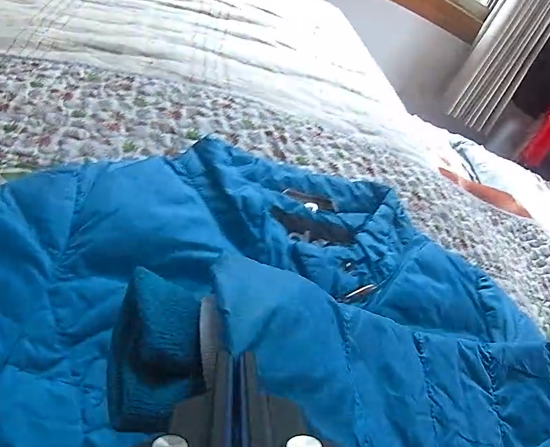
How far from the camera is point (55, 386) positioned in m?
0.161

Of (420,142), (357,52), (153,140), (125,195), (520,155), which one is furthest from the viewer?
(520,155)

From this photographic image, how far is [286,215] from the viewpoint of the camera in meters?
0.312

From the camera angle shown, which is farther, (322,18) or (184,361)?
(322,18)

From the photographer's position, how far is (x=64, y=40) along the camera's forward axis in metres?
0.404

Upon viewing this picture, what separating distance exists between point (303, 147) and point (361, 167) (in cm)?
6.7

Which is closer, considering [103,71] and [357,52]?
[103,71]

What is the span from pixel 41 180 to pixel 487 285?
14.08 inches

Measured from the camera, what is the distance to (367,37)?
5.700ft

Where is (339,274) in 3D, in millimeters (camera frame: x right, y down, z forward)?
(44, 34, 285)

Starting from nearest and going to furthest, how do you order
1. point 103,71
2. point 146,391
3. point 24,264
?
point 146,391, point 24,264, point 103,71

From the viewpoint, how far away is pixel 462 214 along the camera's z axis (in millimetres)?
451

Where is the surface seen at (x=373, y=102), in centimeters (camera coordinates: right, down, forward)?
(14.3, -17.4, 58.0)

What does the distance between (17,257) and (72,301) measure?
3.9cm

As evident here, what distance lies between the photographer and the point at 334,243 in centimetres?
31.3

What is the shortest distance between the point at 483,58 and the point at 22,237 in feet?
6.603

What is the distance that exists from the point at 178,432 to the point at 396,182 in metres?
0.392

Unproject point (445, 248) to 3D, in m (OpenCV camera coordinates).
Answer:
(0.168, 0.022, 0.391)

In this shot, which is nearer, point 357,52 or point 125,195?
point 125,195

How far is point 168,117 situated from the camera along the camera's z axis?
35.7 cm

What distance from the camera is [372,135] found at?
500 mm

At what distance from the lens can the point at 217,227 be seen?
0.866 ft

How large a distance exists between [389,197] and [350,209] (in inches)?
1.59
